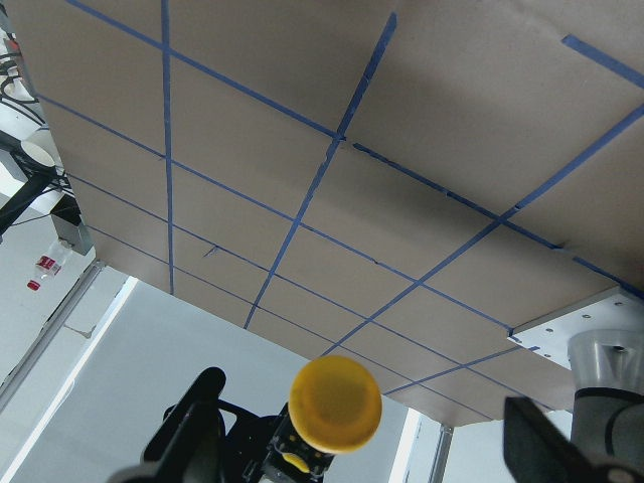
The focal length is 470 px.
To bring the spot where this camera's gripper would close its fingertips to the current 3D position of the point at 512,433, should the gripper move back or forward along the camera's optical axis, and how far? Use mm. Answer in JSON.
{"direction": "back", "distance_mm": 21}

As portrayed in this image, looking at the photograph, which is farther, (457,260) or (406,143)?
(457,260)

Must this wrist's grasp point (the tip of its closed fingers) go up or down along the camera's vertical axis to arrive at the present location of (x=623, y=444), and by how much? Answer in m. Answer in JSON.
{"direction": "down", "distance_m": 0.197}

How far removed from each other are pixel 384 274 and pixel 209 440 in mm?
720

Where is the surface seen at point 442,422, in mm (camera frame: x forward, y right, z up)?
(1459, 368, -563)

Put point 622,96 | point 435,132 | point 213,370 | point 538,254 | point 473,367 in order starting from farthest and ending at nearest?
point 473,367 > point 538,254 > point 435,132 > point 622,96 > point 213,370

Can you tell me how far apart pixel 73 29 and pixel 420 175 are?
491mm

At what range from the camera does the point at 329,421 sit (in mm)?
197

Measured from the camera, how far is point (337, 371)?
0.680 feet

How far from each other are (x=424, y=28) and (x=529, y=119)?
14.3cm

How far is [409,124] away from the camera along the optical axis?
53.9 cm

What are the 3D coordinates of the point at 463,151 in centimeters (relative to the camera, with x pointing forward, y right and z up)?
(54.3, 16.1, 10.4)

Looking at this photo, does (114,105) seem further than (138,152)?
No

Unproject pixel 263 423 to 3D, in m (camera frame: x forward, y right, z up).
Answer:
(0.344, -0.045, -0.134)

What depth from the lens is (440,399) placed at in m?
1.297

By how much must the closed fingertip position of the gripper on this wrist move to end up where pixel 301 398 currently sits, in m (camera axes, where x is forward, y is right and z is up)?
(0.042, -0.022, -0.011)

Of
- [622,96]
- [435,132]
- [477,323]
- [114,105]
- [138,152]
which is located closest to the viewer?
[622,96]

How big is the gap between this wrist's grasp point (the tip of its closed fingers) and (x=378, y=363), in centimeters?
111.4

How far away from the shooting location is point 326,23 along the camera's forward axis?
471 millimetres

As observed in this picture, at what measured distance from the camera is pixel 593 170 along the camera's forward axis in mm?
498

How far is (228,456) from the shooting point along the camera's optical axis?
334mm

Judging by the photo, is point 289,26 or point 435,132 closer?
point 289,26

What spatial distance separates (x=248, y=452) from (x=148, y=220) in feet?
2.587

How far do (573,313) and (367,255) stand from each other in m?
0.329

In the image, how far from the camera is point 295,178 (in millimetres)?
701

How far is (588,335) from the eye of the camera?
73.0 centimetres

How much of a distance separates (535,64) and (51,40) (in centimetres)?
62.0
